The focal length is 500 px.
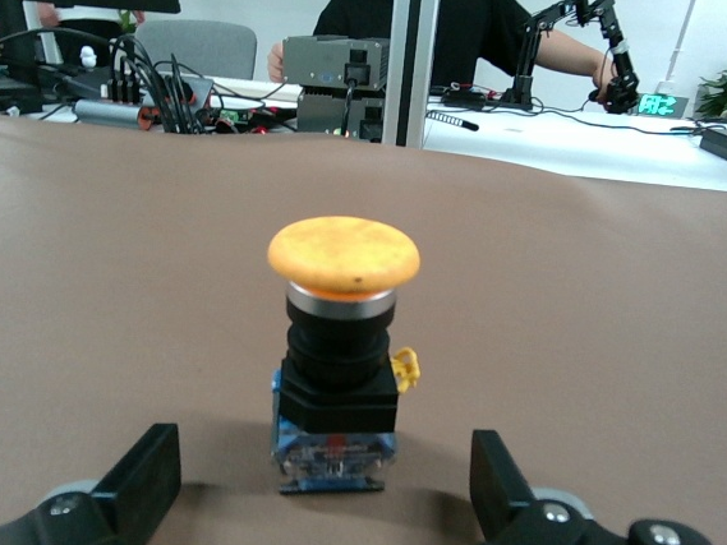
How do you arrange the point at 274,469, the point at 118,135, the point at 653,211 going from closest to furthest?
the point at 274,469, the point at 653,211, the point at 118,135

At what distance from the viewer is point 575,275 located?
29.5 centimetres

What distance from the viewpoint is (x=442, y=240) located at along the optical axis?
0.328 meters

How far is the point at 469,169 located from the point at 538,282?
0.215 meters

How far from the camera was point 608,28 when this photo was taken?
89.8cm

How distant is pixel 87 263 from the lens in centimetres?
26.8

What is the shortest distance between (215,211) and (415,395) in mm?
224

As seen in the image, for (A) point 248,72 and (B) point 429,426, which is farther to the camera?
(A) point 248,72

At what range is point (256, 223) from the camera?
1.101 ft

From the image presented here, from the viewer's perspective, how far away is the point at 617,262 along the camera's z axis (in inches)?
12.49

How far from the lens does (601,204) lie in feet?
1.404

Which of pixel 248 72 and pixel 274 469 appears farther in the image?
pixel 248 72

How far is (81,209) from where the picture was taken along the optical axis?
0.338 meters

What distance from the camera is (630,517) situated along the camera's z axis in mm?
145

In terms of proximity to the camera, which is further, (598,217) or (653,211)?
(653,211)

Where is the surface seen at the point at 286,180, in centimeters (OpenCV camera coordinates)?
(-6.7, -8.0, 42.9)

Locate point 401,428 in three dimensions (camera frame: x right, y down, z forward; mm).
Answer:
(13, 54, 172)

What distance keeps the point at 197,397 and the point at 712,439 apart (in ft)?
0.610

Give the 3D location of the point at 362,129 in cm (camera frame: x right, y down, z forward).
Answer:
(-0.2, -17.1, 59.2)

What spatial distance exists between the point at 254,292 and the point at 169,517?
129mm

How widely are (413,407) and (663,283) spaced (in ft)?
0.649

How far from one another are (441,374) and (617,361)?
0.081 metres

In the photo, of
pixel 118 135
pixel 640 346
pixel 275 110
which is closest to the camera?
pixel 640 346
